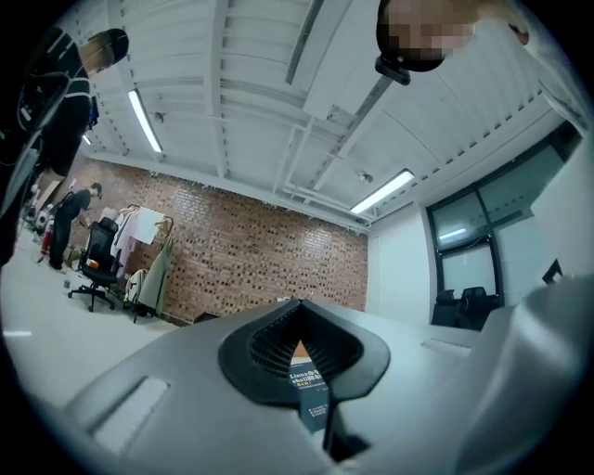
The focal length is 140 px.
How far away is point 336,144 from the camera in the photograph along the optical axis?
1.635 metres

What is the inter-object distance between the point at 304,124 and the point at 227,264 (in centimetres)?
220.6

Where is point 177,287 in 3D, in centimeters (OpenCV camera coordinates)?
(-177.3, 77.7, 163.0)

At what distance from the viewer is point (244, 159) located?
2135mm

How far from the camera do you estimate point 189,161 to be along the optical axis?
2226mm

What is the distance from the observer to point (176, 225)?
1879mm

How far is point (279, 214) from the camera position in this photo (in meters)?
2.511

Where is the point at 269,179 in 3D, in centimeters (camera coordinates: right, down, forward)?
(-53.0, -105.2, 252.8)

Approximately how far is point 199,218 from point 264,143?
158.2 centimetres

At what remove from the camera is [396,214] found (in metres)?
2.328

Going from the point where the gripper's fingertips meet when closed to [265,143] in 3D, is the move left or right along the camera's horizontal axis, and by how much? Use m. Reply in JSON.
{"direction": "left", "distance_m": 0.471}

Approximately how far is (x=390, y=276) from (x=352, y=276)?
0.714 metres

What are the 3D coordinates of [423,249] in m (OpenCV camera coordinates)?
(1.871, 0.213, 1.662)

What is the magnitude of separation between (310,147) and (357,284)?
256.1 cm

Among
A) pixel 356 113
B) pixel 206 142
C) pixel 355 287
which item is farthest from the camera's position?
pixel 355 287

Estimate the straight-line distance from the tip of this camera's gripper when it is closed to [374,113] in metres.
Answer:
1.753

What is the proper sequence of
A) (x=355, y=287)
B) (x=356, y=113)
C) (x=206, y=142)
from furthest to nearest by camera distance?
1. (x=355, y=287)
2. (x=206, y=142)
3. (x=356, y=113)

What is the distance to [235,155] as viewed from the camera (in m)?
2.079

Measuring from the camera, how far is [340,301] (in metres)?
2.356

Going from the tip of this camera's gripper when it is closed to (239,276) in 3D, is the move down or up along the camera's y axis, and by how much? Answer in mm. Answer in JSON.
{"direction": "down", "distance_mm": 572}

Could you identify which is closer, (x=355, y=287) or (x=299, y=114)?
(x=299, y=114)

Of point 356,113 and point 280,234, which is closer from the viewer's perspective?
point 356,113

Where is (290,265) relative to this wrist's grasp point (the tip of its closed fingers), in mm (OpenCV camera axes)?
(-133, 461, 2169)

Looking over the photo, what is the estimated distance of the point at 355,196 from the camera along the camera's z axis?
8.165 ft

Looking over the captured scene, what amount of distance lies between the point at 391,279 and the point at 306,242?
64.53 inches

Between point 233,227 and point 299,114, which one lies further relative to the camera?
point 233,227

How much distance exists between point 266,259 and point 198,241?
1137mm
